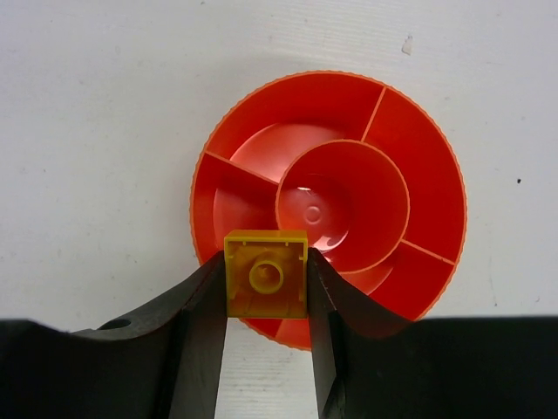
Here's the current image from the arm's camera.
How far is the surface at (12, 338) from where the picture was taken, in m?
0.03 metres
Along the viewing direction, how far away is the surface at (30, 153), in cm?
26 centimetres
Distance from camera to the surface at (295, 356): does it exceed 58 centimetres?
No
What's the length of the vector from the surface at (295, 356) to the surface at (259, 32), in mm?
260 millimetres
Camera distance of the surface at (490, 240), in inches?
11 inches
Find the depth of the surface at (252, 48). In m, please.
0.28 metres
